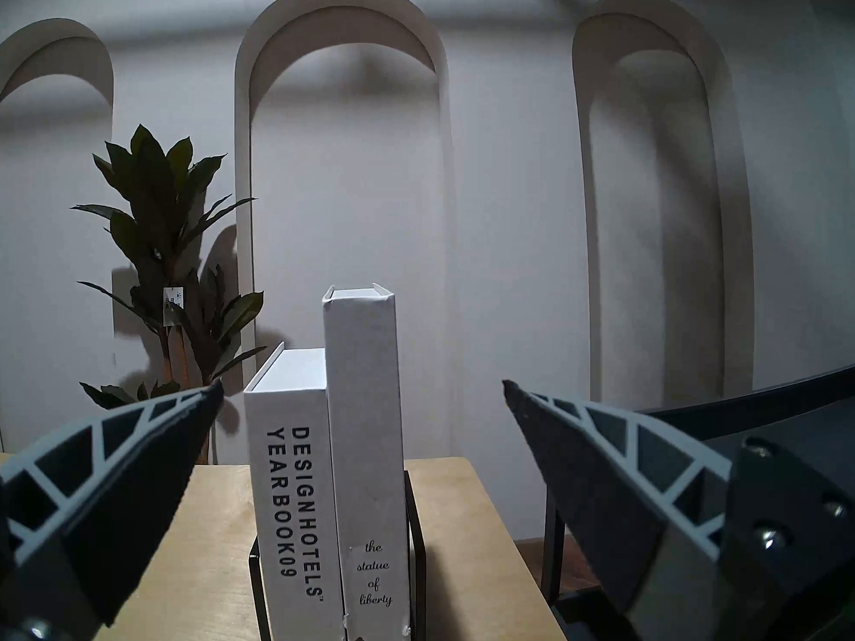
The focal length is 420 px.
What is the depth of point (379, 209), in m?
1.697
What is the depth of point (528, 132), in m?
1.516
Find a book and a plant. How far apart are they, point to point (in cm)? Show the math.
Book: pixel (287, 394), depth: about 22.6 cm
Plant: pixel (160, 186), depth: about 121.6 cm
Offset in the image plane: about 67.5 cm
Depth offset = 121.6 - 22.6 = 99.0 cm
Total distance = sqrt(offset in the image plane^2 + depth offset^2) = sqrt(67.5^2 + 99.0^2) = 119.8 cm
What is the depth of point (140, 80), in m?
1.492
